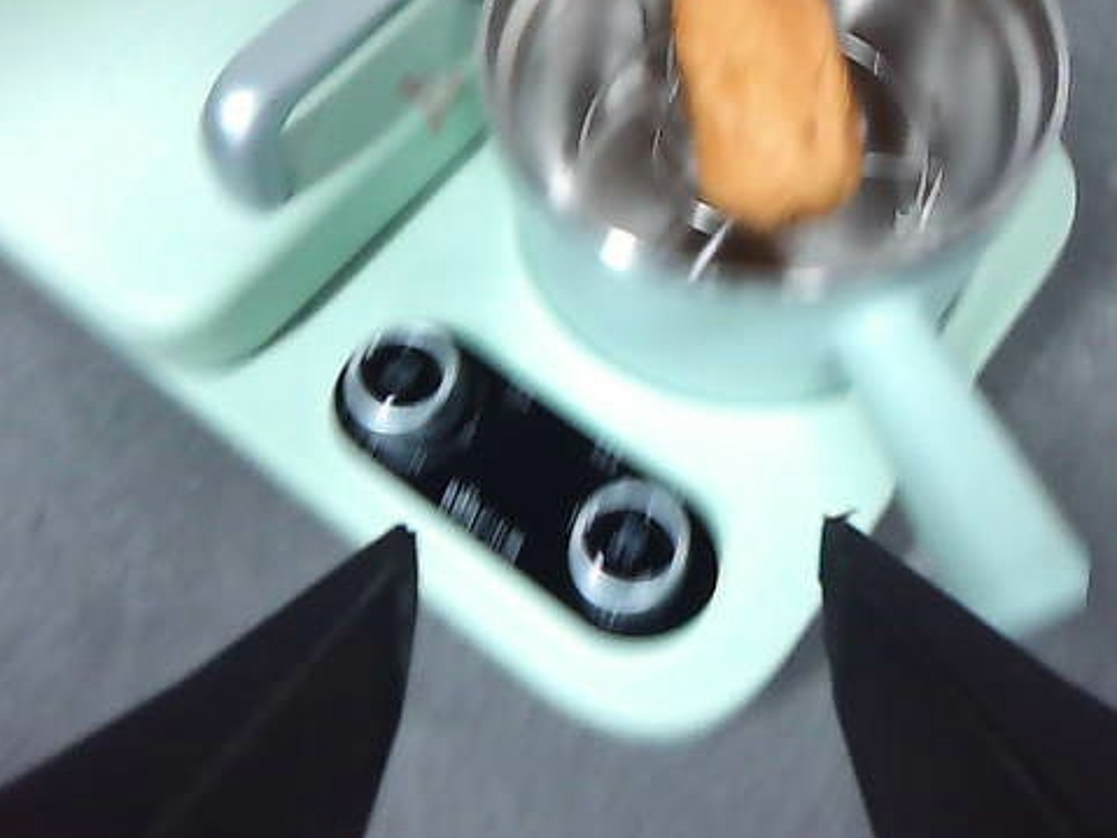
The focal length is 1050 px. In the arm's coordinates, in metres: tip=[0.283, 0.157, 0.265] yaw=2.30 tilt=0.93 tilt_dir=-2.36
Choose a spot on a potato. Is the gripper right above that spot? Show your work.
Potato: at (763, 75)
Where the gripper would land: (661, 805)
Error right in the picture ≈ 0.033 m
Error up in the picture ≈ 0.157 m
Picture right, in the arm's axes = (cos(yaw), sin(yaw)) = (cos(2.30), sin(2.30)) = (-0.666, 0.746)
Picture up, in the arm's axes = (-sin(yaw), cos(yaw)) = (-0.746, -0.666)
Move = error right * picture right + error up * picture up = 0.033 * (-0.666, 0.746) + 0.157 * (-0.746, -0.666) = (-0.139, -0.080) m
Target = tip + move = (0.283, 0.157) + (-0.139, -0.080) = (0.144, 0.077) m
Length of the move = sqrt((-0.139)^2 + (-0.080)^2) = 0.160 m
Lined up (within 0.02 m)? 0.160 >= 0.02, so no
